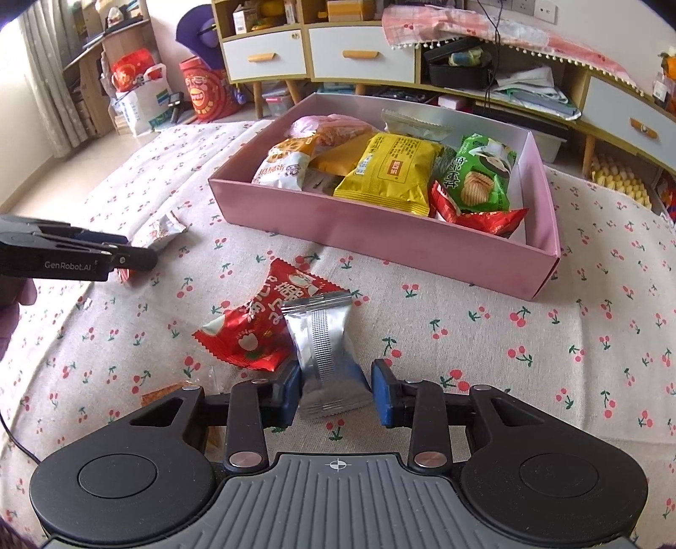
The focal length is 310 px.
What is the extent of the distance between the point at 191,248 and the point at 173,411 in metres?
0.19

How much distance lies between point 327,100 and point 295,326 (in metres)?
0.30

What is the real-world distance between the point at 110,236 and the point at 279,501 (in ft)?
0.89

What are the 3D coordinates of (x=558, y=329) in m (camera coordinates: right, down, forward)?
(0.146, 0.026, 0.172)

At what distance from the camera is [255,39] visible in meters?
0.86

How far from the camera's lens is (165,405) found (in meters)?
0.08

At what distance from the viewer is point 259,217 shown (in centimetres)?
23.0

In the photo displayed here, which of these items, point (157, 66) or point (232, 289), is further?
point (157, 66)

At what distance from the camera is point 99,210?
307mm

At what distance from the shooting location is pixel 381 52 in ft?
2.56

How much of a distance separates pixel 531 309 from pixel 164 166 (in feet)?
1.42

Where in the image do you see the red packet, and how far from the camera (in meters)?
(258, 330), 0.164 meters

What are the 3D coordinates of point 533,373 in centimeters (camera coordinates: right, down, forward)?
(11.5, 4.9, 15.7)

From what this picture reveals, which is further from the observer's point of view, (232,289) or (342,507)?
(232,289)

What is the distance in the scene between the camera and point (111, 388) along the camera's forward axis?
6.53 inches

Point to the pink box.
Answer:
[380,237]

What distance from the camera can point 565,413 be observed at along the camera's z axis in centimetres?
13.9

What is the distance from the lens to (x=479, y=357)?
0.17m

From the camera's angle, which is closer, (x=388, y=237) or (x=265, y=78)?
(x=388, y=237)

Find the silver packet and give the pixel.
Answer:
(328, 359)
